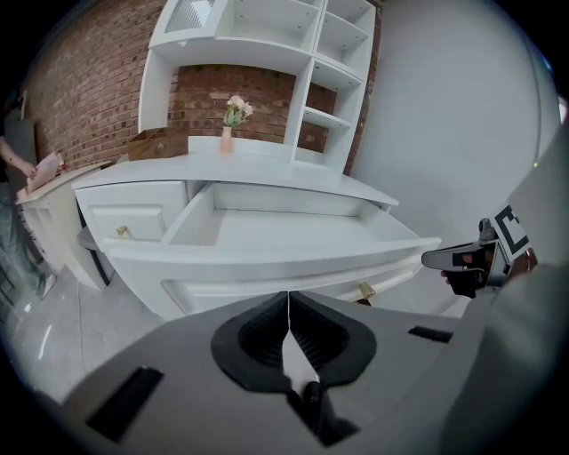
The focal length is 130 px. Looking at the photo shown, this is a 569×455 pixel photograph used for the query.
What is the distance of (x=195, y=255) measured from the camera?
115 millimetres

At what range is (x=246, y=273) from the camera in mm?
133

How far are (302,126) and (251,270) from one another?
3.076ft

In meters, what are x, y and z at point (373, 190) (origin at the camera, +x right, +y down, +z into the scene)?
(0.319, -0.129, 0.428)

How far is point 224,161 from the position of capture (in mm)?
364

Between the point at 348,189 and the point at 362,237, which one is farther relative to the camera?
the point at 362,237

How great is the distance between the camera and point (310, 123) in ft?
2.451

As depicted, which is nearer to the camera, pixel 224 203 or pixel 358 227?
pixel 224 203

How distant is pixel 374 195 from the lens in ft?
1.163

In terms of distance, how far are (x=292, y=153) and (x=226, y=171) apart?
0.411m

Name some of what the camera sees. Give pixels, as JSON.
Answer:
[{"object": "drawer", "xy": [268, 253]}]

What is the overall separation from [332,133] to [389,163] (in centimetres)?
39.9

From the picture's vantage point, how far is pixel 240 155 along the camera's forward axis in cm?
55.4

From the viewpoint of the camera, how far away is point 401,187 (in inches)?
23.95

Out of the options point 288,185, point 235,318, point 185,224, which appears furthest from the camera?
point 288,185

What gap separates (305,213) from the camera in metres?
0.447

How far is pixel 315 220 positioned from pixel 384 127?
2.896ft

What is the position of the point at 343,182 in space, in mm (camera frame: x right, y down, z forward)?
(187, -141, 403)
